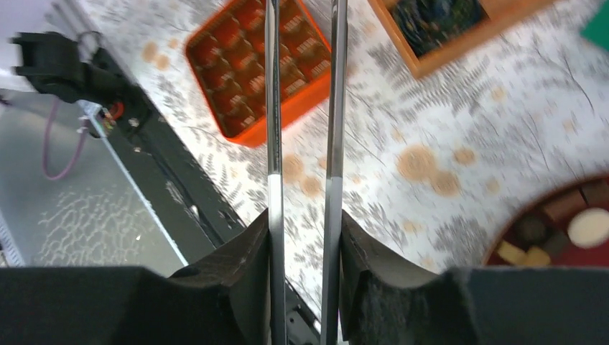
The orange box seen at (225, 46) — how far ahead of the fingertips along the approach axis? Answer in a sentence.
The approach-axis offset between the TCP and the orange box seen at (225, 46) is 0.354 m.
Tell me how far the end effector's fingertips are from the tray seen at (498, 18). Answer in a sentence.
From the end effector fingertips to the tray seen at (498, 18) it is 0.322 m.
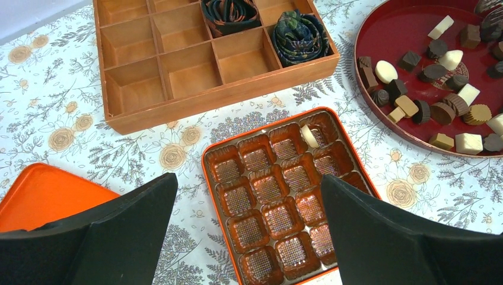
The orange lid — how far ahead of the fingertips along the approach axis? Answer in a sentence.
The approach-axis offset between the TCP and the orange lid is 0.094 m.
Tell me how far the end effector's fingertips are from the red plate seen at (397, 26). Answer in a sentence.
From the end effector fingertips to the red plate it is 0.446 m.
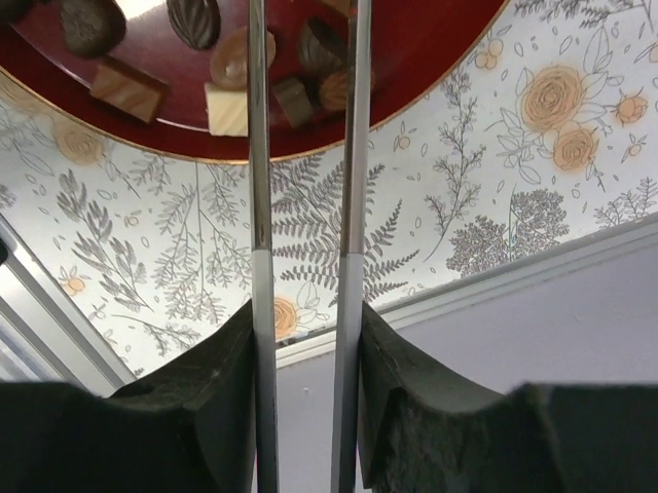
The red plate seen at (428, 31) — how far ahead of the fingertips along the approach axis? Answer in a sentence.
The approach-axis offset between the TCP and the red plate is 0.165 m.
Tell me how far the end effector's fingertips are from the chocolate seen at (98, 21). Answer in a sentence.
From the end effector fingertips to the chocolate seen at (98, 21) it is 0.173 m.
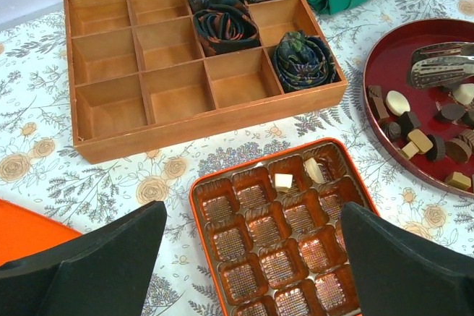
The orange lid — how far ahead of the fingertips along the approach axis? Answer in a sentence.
The approach-axis offset between the TCP and the orange lid is 0.088 m.
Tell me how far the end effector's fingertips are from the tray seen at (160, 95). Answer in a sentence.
From the end effector fingertips to the tray seen at (160, 95) it is 0.339 m.
